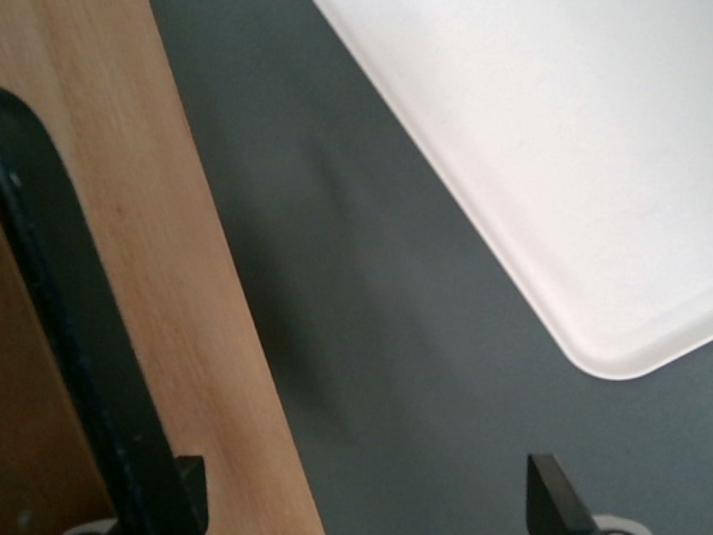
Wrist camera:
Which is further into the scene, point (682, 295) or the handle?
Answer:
point (682, 295)
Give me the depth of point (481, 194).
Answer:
approx. 33.0 cm
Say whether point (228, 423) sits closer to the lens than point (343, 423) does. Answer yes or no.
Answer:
yes
